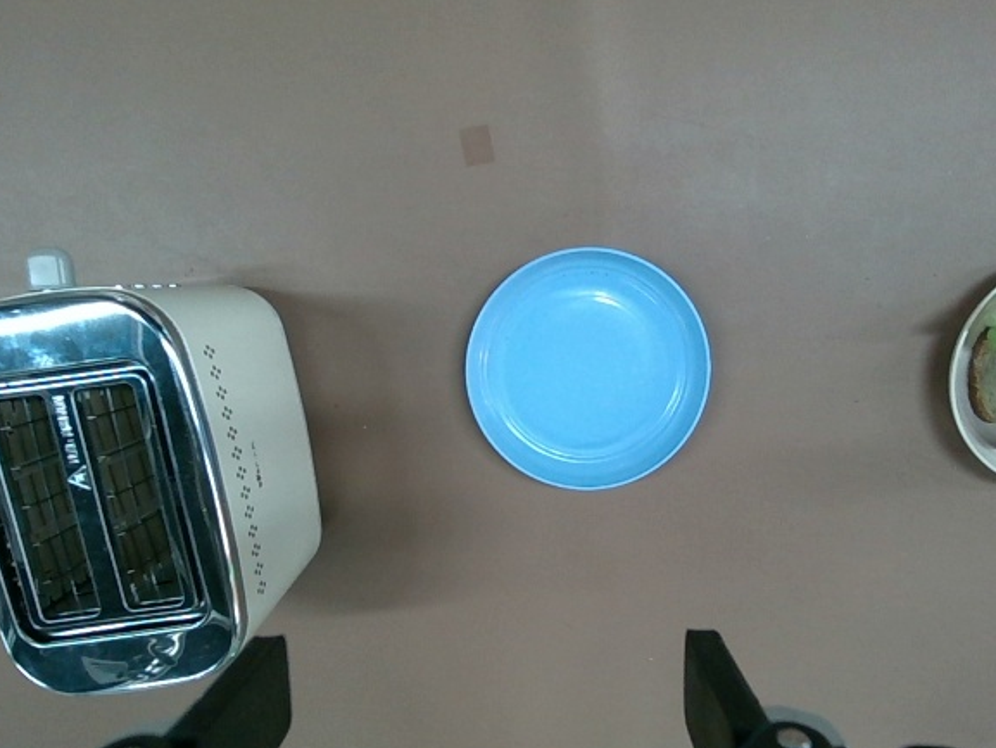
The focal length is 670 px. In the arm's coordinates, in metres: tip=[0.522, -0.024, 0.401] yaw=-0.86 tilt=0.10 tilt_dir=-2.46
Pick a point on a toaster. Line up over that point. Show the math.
Toaster: at (151, 515)
Going straight down, the gripper lands at: (522, 381)
Gap right in the image: about -0.232 m
Gap up in the image: about -0.056 m
Image right, in the arm's axes = (cos(yaw), sin(yaw)) = (cos(-0.86), sin(-0.86)) = (0.652, -0.758)
Image up, in the arm's axes = (-sin(yaw), cos(yaw)) = (0.758, 0.652)
Move = gap right * image right + gap up * image up = -0.232 * (0.652, -0.758) + (-0.056) * (0.758, 0.652) = (-0.194, 0.139) m
New position = tip + move = (0.522, -0.024) + (-0.194, 0.139) = (0.328, 0.115) m
Length of the move = sqrt((-0.194)^2 + 0.139^2) = 0.239 m
Lined up already (within 0.02 m)? 0.239 >= 0.02, so no
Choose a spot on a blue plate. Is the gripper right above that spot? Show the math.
Blue plate: at (587, 348)
Going straight down, the gripper lands at: (522, 381)
Gap right in the image: about 0.054 m
Gap up in the image: about 0.026 m
Image right, in the arm's axes = (cos(yaw), sin(yaw)) = (cos(-0.86), sin(-0.86)) = (0.652, -0.758)
Image up, in the arm's axes = (-sin(yaw), cos(yaw)) = (0.758, 0.652)
Move = gap right * image right + gap up * image up = 0.054 * (0.652, -0.758) + 0.026 * (0.758, 0.652) = (0.055, -0.024) m
New position = tip + move = (0.522, -0.024) + (0.055, -0.024) = (0.577, -0.048) m
Length of the move = sqrt(0.055^2 + (-0.024)^2) = 0.060 m
Lined up (within 0.02 m)? 0.060 >= 0.02, so no
